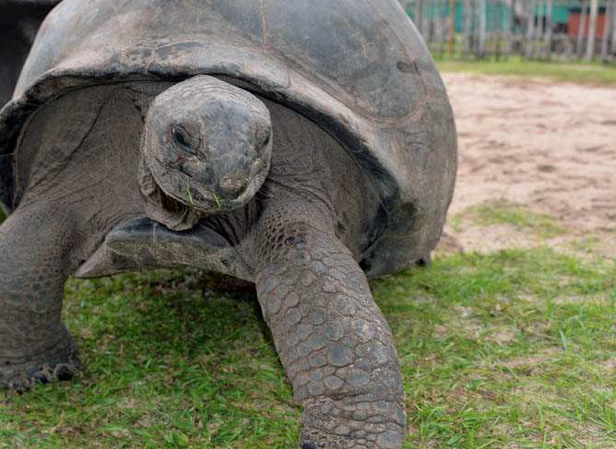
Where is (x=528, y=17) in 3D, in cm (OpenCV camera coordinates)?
(477, -446, 1548)

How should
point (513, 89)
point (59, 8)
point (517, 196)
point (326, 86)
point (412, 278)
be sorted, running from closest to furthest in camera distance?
point (326, 86) < point (59, 8) < point (412, 278) < point (517, 196) < point (513, 89)

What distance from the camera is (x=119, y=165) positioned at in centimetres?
203

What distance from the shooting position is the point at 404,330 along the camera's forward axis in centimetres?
239

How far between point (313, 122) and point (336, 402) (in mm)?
746

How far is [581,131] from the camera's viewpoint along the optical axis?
19.5 ft

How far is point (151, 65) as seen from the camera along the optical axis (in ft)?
5.66

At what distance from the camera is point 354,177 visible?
2.04 metres

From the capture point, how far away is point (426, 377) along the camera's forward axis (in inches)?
81.4

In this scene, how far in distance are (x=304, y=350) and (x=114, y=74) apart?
807 millimetres

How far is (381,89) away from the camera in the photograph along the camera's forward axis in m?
2.06

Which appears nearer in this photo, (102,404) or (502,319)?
(102,404)

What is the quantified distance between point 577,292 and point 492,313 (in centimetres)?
39

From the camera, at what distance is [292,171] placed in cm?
193

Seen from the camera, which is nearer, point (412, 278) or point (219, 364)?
point (219, 364)

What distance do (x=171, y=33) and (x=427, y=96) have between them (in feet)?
2.77

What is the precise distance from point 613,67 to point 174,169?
13527 millimetres

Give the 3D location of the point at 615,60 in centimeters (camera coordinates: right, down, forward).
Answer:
(626, -333, 1465)

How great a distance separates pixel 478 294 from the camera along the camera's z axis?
268 centimetres

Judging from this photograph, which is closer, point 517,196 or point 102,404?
point 102,404

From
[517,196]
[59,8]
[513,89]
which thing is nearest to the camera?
[59,8]

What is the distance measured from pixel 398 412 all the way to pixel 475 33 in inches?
644

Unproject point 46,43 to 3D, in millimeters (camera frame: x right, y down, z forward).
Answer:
(-778, -537, 2116)
